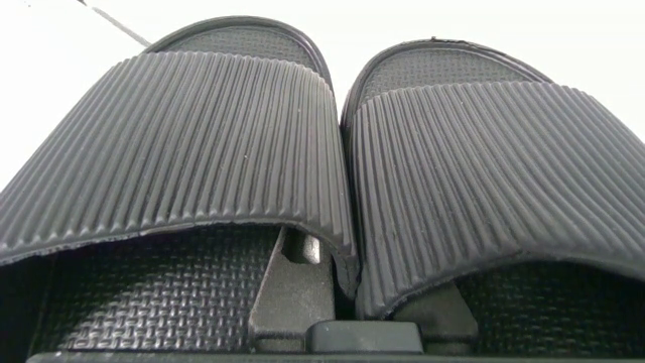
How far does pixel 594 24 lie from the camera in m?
0.318
